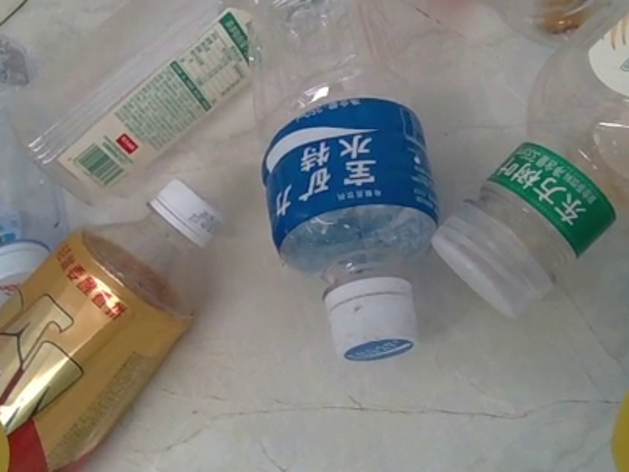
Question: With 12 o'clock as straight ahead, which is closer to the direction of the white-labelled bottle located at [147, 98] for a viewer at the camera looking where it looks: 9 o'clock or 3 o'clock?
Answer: 9 o'clock

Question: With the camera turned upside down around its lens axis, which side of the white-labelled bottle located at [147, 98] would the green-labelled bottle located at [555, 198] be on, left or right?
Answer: left

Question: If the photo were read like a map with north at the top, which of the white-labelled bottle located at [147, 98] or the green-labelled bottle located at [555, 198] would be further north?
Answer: the white-labelled bottle

